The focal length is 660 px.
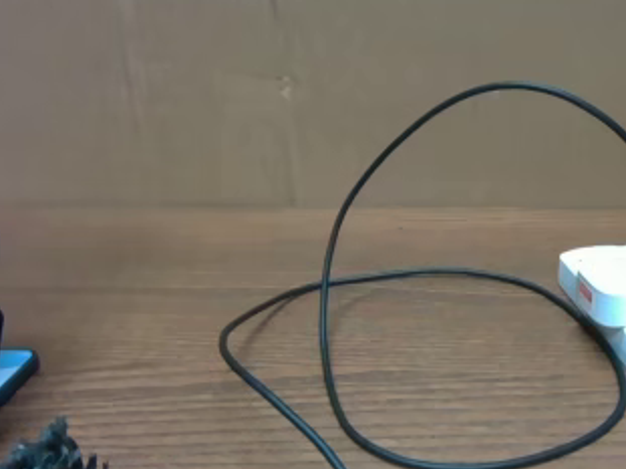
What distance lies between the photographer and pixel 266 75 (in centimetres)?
60.8

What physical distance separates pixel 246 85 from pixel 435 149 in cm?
18.3

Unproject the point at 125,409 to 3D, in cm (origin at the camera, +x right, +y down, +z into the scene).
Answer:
(-10.6, 10.2, 40.6)

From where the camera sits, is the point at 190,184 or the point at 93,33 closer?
the point at 93,33

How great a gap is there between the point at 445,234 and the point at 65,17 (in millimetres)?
394

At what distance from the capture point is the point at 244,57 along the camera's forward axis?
23.86 inches

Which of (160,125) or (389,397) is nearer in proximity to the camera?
(389,397)

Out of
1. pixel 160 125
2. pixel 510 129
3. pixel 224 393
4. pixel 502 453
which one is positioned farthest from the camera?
pixel 160 125

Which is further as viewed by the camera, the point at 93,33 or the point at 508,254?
the point at 93,33

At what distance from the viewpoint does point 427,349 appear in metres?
0.42

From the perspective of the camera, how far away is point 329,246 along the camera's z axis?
51.9 centimetres

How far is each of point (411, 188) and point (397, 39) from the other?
0.14 metres

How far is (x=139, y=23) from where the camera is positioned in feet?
2.02

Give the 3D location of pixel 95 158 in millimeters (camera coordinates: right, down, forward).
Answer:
(-208, -75, 688)

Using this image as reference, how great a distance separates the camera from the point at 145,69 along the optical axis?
2.079ft

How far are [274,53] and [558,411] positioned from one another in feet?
1.31

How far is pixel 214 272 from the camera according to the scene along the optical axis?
1.799 ft

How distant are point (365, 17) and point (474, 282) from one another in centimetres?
24.9

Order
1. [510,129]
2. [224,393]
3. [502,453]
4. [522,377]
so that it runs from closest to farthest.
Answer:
[502,453], [522,377], [224,393], [510,129]

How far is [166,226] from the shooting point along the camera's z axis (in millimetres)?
642

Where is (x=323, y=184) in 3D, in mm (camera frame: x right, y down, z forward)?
(12, -49, 641)

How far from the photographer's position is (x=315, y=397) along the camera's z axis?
0.39 m

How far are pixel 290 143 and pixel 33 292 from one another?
248 mm
